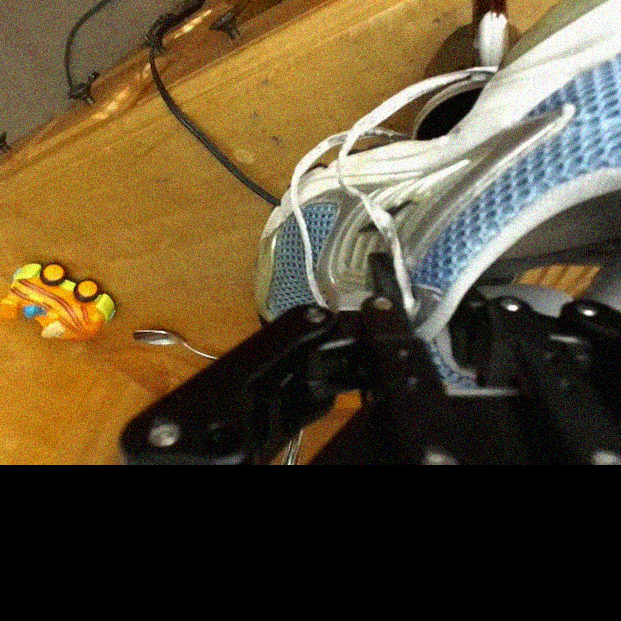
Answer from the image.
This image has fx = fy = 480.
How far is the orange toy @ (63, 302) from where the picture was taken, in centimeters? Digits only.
57.8
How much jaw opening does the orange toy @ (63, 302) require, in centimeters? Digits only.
7.6
